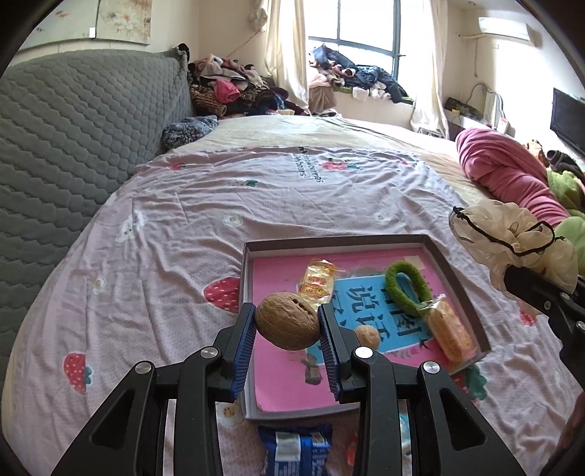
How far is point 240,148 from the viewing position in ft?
2.332

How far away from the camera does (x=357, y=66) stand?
7.209ft

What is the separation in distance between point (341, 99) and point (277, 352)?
2903 mm

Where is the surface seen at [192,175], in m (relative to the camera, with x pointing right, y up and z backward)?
(-0.259, 0.194, -0.535)

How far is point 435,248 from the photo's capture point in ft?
1.081

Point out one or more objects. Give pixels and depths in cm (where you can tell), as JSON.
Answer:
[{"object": "strawberry sheet", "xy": [165, 238], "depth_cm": 36.1}, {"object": "pink rolled blanket", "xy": [512, 176]}, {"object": "green fuzzy ring", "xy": [406, 289]}, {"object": "blue snack packet", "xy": [294, 450]}, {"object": "wrapped corn cob", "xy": [452, 335], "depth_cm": 20.7}, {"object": "brown walnut", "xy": [287, 322], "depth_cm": 10.4}]

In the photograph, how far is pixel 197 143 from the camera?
2.799ft

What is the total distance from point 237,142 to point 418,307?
86.7 centimetres

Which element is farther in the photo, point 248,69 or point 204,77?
point 248,69

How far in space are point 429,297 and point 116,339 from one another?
16.86 inches

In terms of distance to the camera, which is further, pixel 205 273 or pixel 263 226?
pixel 263 226

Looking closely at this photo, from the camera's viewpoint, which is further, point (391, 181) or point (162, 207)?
point (391, 181)

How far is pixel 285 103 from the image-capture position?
1806 millimetres

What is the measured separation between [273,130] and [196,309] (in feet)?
3.166

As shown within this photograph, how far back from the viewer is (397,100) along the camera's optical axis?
2227mm

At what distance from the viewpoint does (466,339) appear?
201mm

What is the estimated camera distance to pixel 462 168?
78.5 centimetres

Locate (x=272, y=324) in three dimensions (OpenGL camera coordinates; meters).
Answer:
(-0.009, -0.036, -0.104)
